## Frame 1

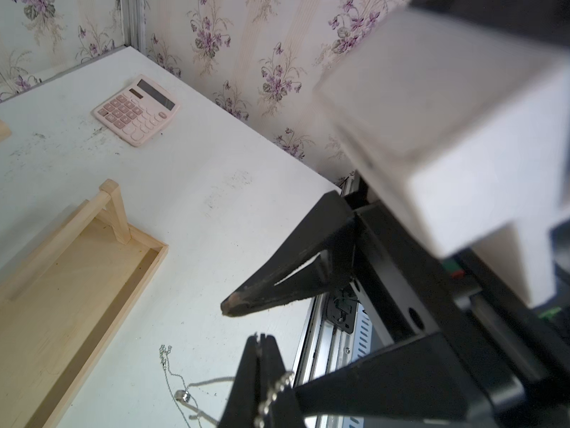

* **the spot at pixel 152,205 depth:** 0.442 m
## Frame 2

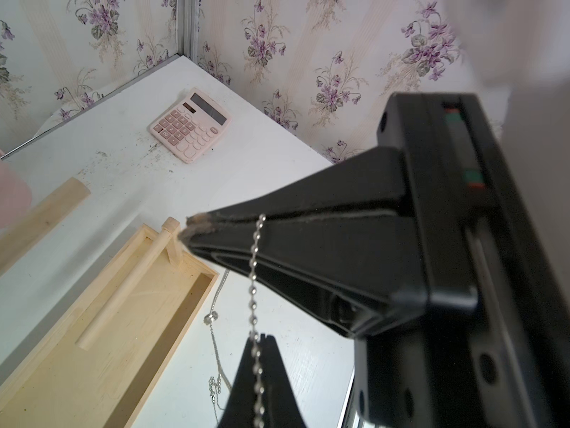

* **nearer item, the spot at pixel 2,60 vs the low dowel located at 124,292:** The low dowel located at 124,292
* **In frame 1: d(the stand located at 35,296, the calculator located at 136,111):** 0.377 m
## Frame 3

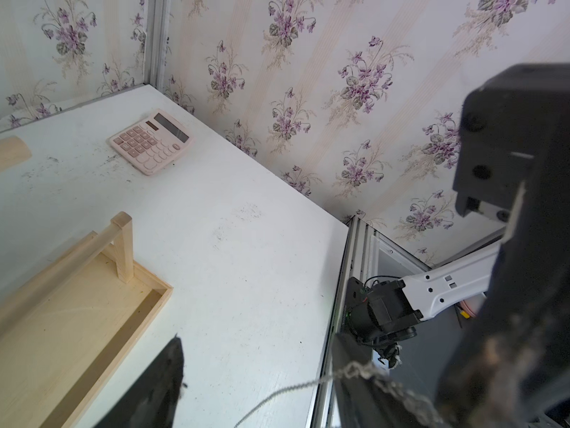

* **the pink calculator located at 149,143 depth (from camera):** 0.511 m
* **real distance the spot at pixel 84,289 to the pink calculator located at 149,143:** 0.314 m
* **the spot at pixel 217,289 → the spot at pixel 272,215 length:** 0.228 m
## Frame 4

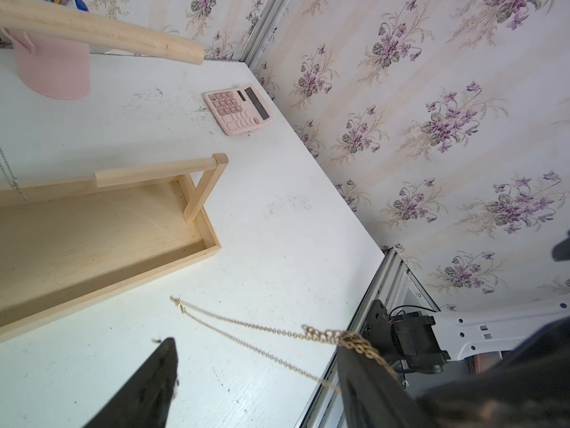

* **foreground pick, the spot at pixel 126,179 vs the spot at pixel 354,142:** The spot at pixel 126,179
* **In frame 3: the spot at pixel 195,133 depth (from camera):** 0.631 m
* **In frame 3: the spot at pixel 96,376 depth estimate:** 0.284 m
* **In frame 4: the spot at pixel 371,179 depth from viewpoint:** 0.737 m
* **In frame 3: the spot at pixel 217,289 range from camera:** 0.425 m
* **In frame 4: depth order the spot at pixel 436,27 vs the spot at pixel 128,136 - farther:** The spot at pixel 436,27
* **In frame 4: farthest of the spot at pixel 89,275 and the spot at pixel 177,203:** The spot at pixel 177,203
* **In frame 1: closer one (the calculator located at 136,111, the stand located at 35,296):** The stand
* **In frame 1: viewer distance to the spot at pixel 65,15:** 0.464 m
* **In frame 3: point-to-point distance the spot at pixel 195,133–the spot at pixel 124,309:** 0.450 m
